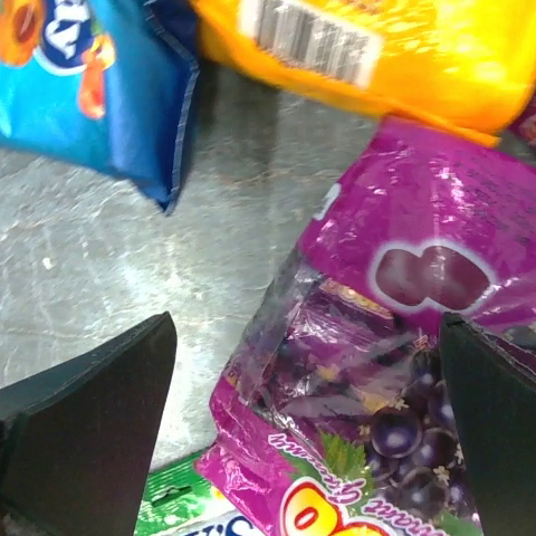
Is the gripper to the left or right of the orange bag at (426, 60) in the image?
Answer:
Left
What vertical direction in the picture is the purple grape bag at (449, 229) from the orange bag at (426, 60), up or down?
Answer:
Down
In which horizontal direction in the image should the gripper be moved to increase its clearance from the purple grape bag at (449, 229)?
Answer:
Left
